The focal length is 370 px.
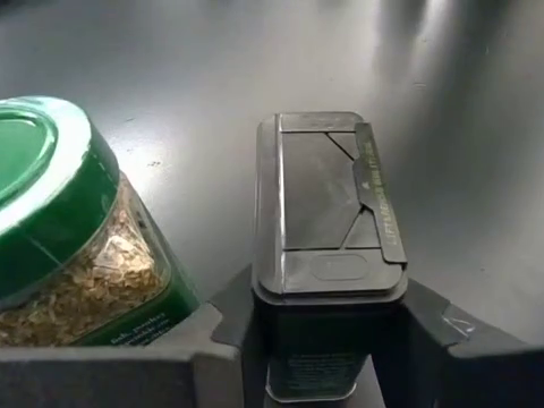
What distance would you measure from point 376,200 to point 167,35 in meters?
0.32

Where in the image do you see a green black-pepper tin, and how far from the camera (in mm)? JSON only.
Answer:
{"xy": [328, 194], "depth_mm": 86}

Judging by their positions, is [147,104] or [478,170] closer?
[478,170]

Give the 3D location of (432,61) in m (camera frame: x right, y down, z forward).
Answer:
(0.115, -0.102, 0.259)

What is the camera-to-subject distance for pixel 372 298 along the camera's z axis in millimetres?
70

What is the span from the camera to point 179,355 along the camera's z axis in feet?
0.11

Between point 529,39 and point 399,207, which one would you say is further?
point 529,39

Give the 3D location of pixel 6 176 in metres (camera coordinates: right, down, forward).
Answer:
(-0.045, -0.005, 0.063)

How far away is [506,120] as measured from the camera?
211 mm

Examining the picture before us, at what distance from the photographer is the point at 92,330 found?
0.08 m

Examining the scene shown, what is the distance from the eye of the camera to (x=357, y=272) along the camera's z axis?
0.238 feet

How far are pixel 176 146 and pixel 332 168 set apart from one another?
0.16 meters

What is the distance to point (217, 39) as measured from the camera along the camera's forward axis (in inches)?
12.71

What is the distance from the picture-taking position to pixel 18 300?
6.5 centimetres

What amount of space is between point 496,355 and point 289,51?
0.937ft

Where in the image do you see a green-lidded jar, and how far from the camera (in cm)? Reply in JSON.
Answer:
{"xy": [20, 215], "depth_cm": 5.8}

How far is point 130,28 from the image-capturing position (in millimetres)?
360

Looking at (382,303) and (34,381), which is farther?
(382,303)

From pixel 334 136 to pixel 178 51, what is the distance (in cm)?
26.4
